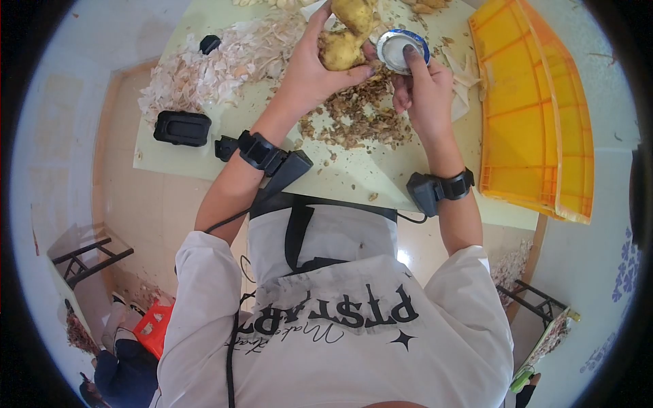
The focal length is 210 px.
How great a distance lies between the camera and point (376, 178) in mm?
312

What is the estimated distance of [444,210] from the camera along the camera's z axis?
295 mm

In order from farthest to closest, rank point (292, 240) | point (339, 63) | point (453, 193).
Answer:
point (292, 240) > point (453, 193) > point (339, 63)

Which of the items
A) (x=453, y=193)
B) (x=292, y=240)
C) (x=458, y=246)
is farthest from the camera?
(x=292, y=240)

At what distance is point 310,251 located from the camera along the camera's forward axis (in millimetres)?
403

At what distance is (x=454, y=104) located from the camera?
294mm

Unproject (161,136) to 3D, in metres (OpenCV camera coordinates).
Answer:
(-0.279, -0.102, 0.257)

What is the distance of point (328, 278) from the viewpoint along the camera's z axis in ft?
1.18

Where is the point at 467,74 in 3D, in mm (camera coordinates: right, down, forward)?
(273, -239, 290)

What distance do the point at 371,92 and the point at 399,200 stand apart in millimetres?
177

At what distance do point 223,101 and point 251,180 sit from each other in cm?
14.9

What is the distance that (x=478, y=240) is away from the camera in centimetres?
28.1

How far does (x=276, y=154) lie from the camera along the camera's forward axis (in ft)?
0.83

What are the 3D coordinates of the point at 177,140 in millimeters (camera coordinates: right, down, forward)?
(-238, -89, 259)

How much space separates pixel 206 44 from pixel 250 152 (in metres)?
0.25

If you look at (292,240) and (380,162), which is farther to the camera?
(292,240)

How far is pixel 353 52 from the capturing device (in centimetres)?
18.0

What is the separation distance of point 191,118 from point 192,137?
33 millimetres

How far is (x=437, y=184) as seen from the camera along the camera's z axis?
0.856 feet

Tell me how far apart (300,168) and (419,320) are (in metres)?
0.25

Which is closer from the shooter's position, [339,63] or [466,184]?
[339,63]

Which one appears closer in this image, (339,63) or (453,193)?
(339,63)

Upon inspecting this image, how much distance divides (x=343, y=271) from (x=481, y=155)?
0.35 m
